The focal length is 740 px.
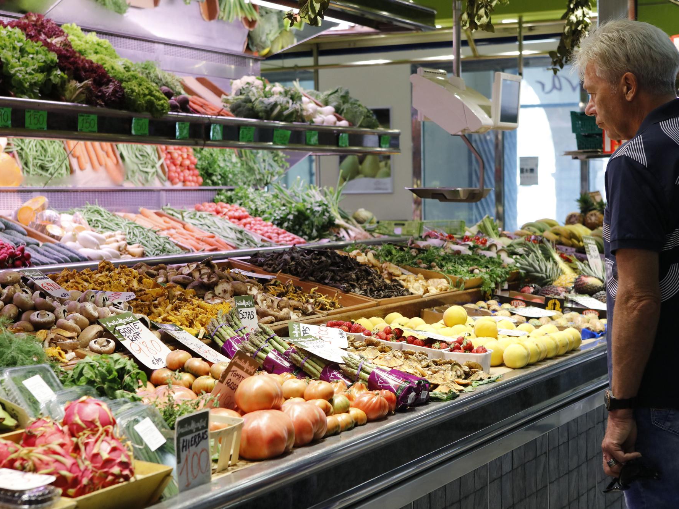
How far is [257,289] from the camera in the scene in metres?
4.13

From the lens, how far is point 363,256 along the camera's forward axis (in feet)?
17.5

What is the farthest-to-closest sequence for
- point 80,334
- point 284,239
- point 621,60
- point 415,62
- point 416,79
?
point 415,62 → point 284,239 → point 416,79 → point 80,334 → point 621,60

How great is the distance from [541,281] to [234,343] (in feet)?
10.6

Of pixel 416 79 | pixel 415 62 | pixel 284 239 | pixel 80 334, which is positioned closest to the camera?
pixel 80 334

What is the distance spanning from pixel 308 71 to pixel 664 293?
1047 centimetres

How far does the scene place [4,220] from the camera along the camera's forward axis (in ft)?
15.6

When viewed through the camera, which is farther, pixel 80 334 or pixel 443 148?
pixel 443 148

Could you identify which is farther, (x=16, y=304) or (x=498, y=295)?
(x=498, y=295)

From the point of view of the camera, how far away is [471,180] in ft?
38.6

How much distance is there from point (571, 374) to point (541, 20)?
6851mm

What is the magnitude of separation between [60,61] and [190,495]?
295 cm

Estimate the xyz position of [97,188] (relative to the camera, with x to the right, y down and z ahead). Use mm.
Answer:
(-1926, -523, 5855)

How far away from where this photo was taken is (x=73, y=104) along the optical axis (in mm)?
3829

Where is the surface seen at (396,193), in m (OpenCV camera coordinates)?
(0.88, -0.95, 11.43)

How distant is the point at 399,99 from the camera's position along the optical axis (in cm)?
1126

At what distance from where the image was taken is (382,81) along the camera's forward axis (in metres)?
11.3

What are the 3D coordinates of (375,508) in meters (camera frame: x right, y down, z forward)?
(0.12, 0.85, 2.46)

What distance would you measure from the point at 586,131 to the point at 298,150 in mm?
3303

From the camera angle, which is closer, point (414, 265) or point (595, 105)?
point (595, 105)

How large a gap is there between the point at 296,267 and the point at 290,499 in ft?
8.80

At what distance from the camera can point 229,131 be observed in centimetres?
479

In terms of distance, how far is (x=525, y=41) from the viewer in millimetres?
10439
